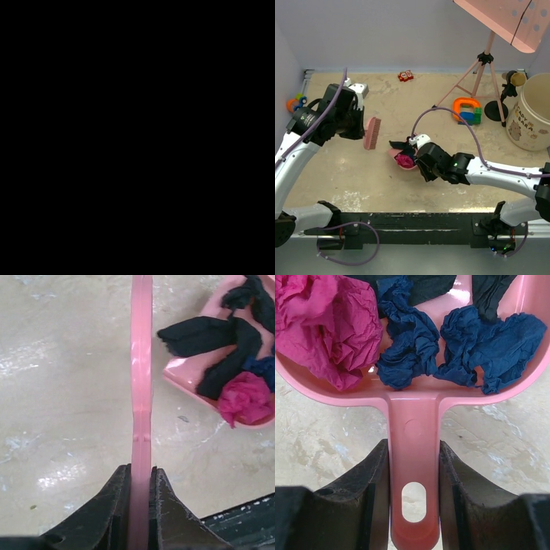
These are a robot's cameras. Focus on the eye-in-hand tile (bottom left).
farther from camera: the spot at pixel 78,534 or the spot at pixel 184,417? the spot at pixel 184,417
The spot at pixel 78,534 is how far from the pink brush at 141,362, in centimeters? 9.2cm
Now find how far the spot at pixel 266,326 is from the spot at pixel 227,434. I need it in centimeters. 14.7cm
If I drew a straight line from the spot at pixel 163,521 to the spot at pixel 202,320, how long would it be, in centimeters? 26.7cm
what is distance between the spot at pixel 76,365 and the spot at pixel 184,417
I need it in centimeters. 14.5cm
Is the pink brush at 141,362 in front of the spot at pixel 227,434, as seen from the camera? yes
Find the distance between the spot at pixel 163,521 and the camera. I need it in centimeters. 8.4cm
